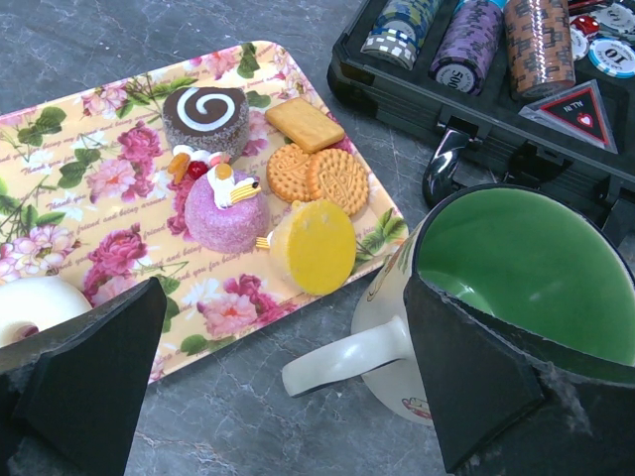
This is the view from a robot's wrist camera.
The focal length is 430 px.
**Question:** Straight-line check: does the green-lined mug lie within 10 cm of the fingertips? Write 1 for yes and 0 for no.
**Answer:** 0

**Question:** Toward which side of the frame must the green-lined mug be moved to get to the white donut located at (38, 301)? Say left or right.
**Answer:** Left.

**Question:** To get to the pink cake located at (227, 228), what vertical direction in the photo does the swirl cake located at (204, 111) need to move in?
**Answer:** Down.

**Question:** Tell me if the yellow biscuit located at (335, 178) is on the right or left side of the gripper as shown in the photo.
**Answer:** Right.

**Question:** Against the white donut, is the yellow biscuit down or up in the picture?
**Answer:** Up.

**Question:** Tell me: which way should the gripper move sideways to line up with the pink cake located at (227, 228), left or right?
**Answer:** Left.

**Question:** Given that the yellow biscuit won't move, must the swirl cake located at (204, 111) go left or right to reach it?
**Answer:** Right.

